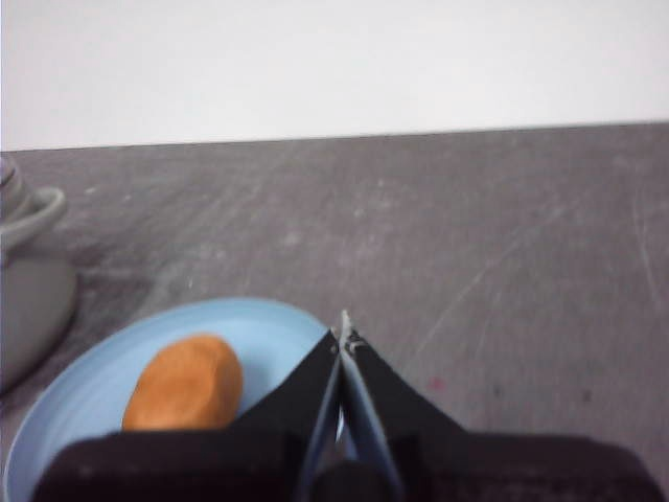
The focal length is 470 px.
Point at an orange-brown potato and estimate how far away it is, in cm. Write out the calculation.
Location: (189, 387)
Edge pixels: (137, 382), (241, 380)
Apparent size = sqrt((241 - 137)**2 + (382 - 380)**2) = 104 px
Physical size ~ 6.1 cm
Distance = focal length * physical size / apparent size = 470 * 6.1 / 104 = 27.6 cm
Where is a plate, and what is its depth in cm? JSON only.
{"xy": [270, 334], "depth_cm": 36.0}
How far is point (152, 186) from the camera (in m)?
0.669
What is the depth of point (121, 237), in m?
0.542
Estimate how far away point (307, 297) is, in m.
0.408
